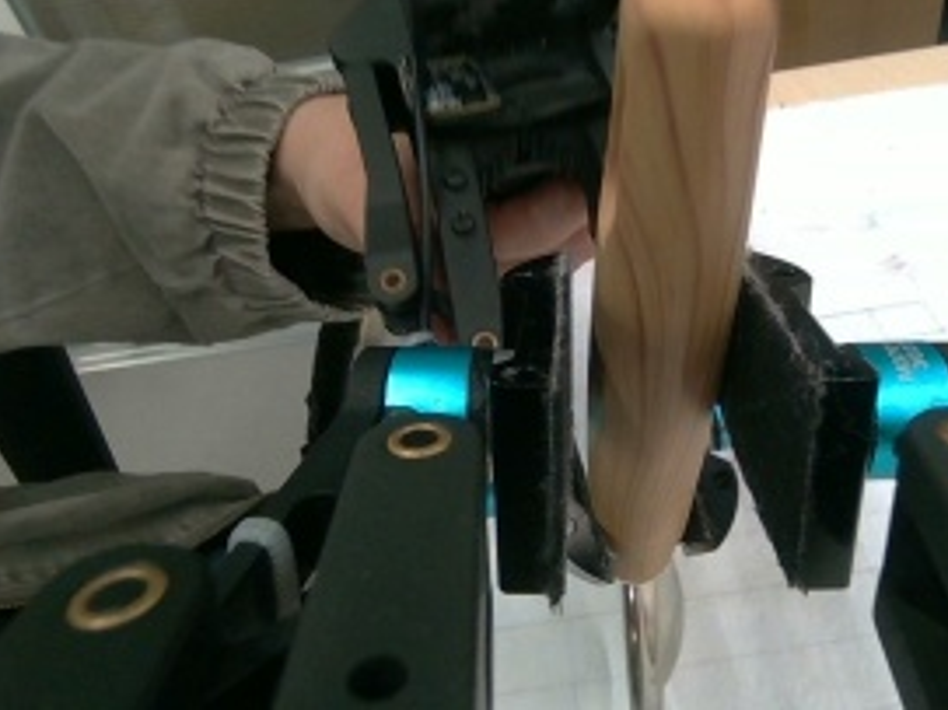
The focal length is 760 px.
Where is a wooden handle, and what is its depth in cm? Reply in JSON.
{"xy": [697, 40], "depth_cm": 7.0}
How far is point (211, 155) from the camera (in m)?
0.28
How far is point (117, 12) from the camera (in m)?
2.36
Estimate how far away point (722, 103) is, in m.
0.07
